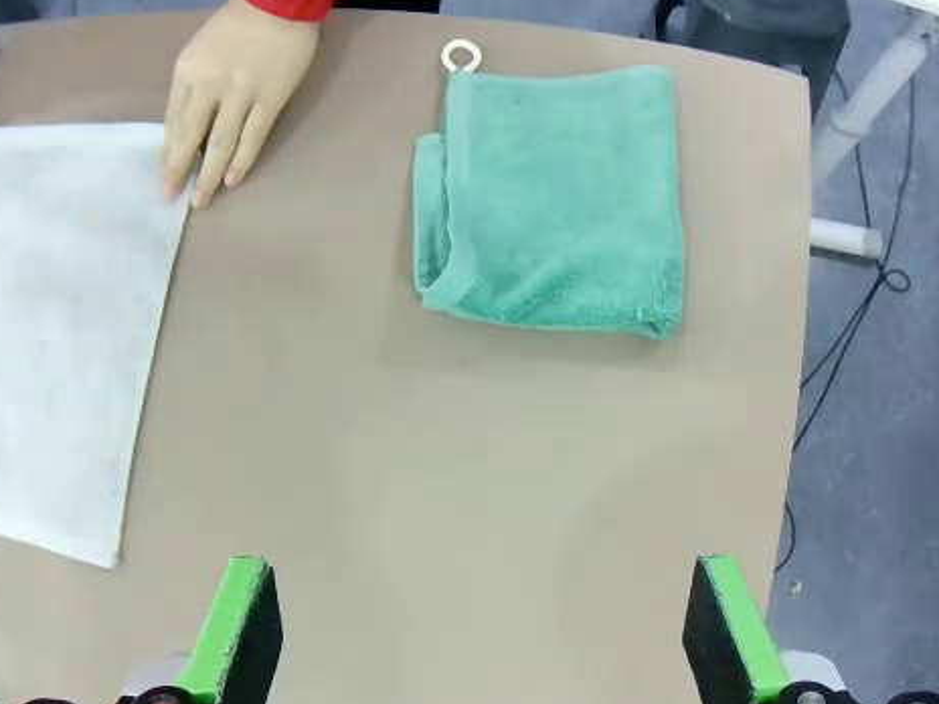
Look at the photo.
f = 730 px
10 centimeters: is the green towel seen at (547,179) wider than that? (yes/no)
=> Yes.
